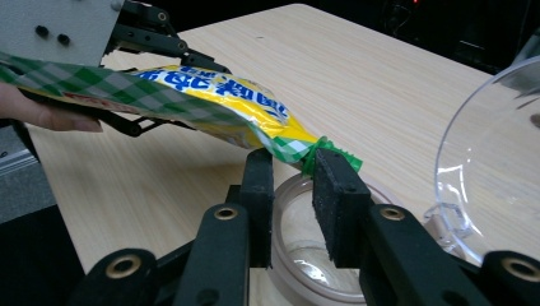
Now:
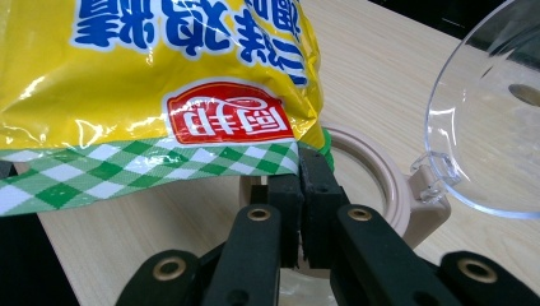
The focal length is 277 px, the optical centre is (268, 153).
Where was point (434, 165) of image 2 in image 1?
[445, 216]
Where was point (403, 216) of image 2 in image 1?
hidden
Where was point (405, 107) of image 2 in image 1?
[421, 141]
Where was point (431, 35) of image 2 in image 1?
[445, 65]
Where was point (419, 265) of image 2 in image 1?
on the gripper
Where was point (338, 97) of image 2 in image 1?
[354, 132]
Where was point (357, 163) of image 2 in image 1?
hidden
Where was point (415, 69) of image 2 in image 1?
[431, 101]
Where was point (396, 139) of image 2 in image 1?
[413, 174]
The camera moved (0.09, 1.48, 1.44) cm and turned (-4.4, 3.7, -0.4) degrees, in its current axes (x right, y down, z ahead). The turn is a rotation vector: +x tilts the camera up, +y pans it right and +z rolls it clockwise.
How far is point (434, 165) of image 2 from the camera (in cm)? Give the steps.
Match in image 1: (445, 216)
Lens distortion: small
With the camera's turn undone = (445, 216) rotated by (4.4, -3.7, 0.4) degrees = (418, 193)
Parallax in y = 193 - 165 = 28 px
Pixels from centre = 193 - 153 = 40 px
Depth = (focal length * move down - pixels from centre * move ahead) / parallax = (277 * 1.48 - 40 * 1.44) / 28 = (409.96 - 57.6) / 28 = 352.36 / 28 = 12.6 cm
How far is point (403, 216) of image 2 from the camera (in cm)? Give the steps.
Match in image 1: hidden, so can't triangulate
Depth ≈ 11.8 cm
